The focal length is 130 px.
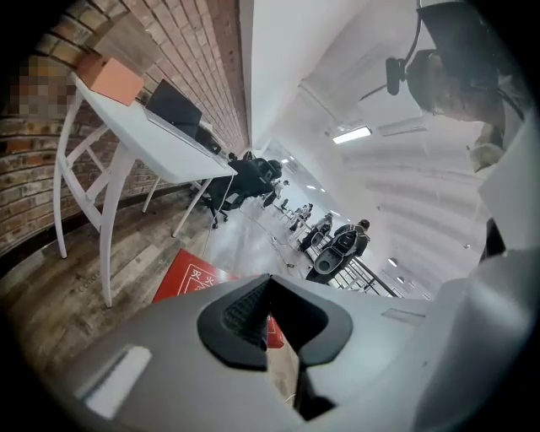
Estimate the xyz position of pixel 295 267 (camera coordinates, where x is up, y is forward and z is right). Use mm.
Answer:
(-1134, 2501, 545)

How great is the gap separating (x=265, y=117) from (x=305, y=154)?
2102 millimetres

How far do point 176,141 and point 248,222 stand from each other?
244.2cm

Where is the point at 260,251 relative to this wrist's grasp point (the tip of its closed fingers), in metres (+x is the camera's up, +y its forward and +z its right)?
(-0.554, 1.894, -0.158)

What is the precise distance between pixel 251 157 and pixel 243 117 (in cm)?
74.5

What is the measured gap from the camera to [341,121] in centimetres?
213.4

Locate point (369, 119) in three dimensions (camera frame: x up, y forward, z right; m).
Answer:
(1.609, 1.528, 1.711)

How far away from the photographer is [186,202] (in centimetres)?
147.8

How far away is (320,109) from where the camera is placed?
226.6cm

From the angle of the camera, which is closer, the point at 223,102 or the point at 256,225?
the point at 223,102

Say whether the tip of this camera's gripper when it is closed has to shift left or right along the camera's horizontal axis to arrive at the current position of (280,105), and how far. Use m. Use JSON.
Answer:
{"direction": "right", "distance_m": 0.225}

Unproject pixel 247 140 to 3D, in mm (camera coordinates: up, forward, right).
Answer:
(1877, 2977, -561)

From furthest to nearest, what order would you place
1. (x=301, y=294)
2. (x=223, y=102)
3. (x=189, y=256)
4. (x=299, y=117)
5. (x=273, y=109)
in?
(x=299, y=117), (x=273, y=109), (x=223, y=102), (x=189, y=256), (x=301, y=294)

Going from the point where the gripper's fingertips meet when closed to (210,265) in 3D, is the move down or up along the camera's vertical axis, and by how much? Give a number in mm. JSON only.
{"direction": "down", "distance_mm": 99}

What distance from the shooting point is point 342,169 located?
386.8 cm

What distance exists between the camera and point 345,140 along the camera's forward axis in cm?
253.1

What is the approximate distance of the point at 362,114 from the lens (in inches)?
61.57

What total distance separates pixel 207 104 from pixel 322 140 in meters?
3.801

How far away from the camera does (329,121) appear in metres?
2.534

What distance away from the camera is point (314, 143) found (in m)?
3.655

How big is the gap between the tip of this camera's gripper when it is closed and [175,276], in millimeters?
274

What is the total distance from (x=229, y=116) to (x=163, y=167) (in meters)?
1.671

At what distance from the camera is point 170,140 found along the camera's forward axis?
0.809ft

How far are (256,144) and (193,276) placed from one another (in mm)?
4026

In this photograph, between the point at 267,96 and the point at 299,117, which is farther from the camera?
the point at 299,117

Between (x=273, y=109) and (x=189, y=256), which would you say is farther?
(x=273, y=109)

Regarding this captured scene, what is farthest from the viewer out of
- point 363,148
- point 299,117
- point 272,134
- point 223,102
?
point 272,134
